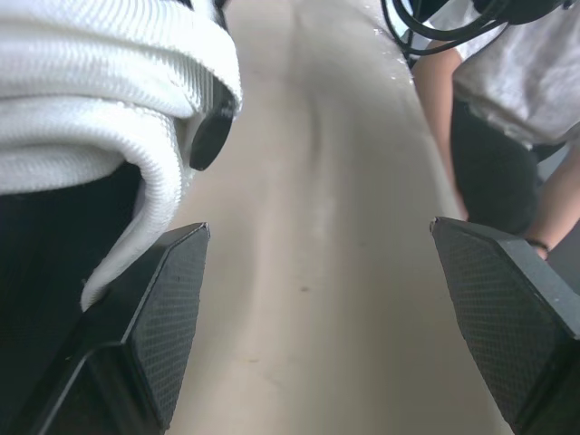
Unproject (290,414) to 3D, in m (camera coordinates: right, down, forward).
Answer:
(-0.001, 0.062, 0.112)

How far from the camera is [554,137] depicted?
79.2 centimetres

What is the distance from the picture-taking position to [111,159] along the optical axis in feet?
0.224

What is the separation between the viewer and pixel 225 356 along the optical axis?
114mm

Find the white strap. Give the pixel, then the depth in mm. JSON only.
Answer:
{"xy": [91, 108], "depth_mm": 56}

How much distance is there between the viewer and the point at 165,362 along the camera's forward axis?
6.7cm

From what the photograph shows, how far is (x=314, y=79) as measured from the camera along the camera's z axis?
235 millimetres

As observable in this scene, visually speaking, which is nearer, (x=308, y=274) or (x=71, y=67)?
(x=71, y=67)

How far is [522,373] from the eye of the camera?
0.209 ft

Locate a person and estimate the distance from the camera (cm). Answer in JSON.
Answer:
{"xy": [490, 91], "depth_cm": 76.6}

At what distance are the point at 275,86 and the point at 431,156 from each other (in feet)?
0.379

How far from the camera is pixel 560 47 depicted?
697 mm

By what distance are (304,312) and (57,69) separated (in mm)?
108

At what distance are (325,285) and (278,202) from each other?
0.042 metres

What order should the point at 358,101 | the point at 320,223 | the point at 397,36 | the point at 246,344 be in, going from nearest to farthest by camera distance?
1. the point at 246,344
2. the point at 320,223
3. the point at 358,101
4. the point at 397,36

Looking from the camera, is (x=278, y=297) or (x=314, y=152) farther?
(x=314, y=152)

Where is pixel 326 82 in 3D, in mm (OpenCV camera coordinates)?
(23, -88, 238)

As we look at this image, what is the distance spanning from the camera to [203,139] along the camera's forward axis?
7.4cm

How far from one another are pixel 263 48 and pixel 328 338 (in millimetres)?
182
